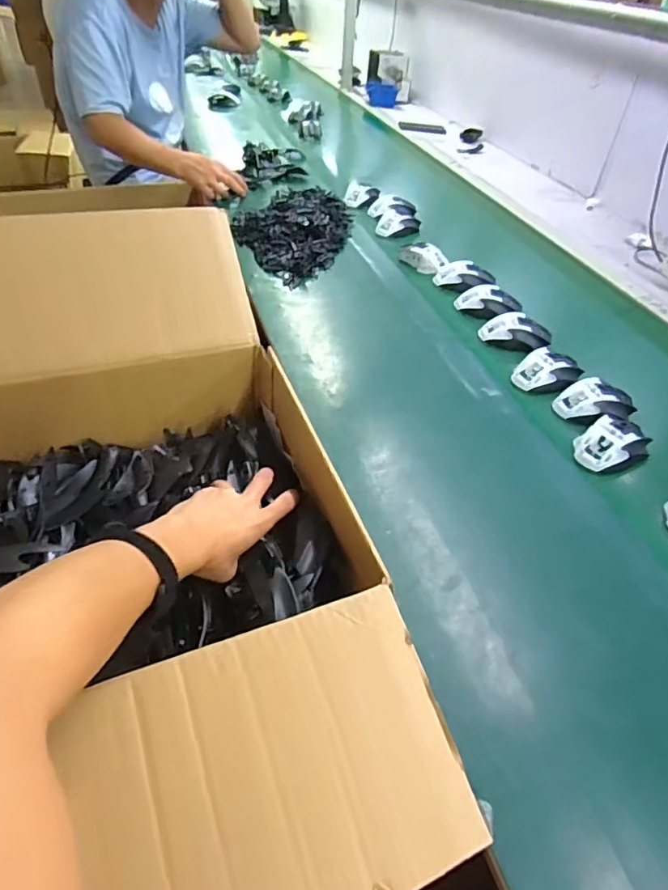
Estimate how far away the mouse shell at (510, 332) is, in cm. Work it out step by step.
Opposite edges: (480, 327), (551, 338)
Actual size ~ 11.9 cm
Size in pixels = sqrt((551 - 480)**2 + (338 - 327)**2) = 72 px
Focal length ~ 530 px
Depth = focal length * actual size / size in pixels = 530 * 11.9 / 72 = 87.6 cm
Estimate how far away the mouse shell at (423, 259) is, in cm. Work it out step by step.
Opposite edges: (398, 259), (448, 260)
Actual size ~ 9.8 cm
Size in pixels = sqrt((448 - 398)**2 + (260 - 259)**2) = 50 px
Depth = focal length * actual size / size in pixels = 530 * 9.8 / 50 = 103.9 cm
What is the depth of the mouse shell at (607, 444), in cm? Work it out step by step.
Opposite edges: (572, 441), (651, 441)
Actual size ~ 10.1 cm
Size in pixels = 651 - 572 = 79 px
Depth = focal length * actual size / size in pixels = 530 * 10.1 / 79 = 67.8 cm
